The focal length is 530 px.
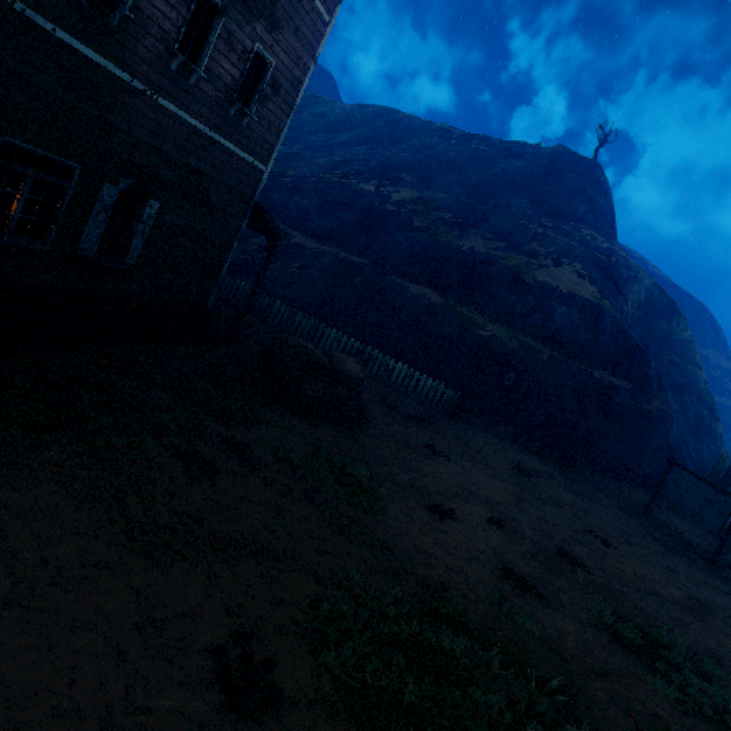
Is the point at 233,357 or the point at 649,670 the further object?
the point at 233,357

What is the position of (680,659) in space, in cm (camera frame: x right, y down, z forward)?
(535, 493, 937)

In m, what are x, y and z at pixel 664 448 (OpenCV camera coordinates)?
(13.55, 3.65, 24.16)

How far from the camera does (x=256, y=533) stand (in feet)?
23.8

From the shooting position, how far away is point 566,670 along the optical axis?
756cm

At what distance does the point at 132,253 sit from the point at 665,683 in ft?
38.7

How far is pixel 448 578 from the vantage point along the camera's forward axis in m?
8.50

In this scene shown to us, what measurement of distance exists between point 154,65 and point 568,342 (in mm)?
21235

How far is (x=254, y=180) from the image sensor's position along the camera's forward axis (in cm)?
1312

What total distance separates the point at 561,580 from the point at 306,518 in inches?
208

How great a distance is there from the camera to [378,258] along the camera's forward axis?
28.9 m

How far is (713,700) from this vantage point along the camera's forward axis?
28.0ft

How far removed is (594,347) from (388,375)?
11.3 meters

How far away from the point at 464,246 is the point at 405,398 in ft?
45.0

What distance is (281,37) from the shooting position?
1134 cm

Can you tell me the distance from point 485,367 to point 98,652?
1495 cm

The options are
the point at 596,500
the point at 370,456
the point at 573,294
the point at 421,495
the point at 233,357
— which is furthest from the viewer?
the point at 573,294

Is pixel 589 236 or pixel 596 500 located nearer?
pixel 596 500

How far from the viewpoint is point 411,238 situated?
2936cm

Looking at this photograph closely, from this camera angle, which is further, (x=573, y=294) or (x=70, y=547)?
(x=573, y=294)

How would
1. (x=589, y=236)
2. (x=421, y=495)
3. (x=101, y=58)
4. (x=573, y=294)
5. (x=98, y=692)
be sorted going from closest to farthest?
(x=98, y=692) → (x=101, y=58) → (x=421, y=495) → (x=573, y=294) → (x=589, y=236)

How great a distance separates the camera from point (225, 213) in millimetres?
12698

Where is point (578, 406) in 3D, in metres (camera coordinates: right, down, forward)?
(8.75, 1.61, 21.77)
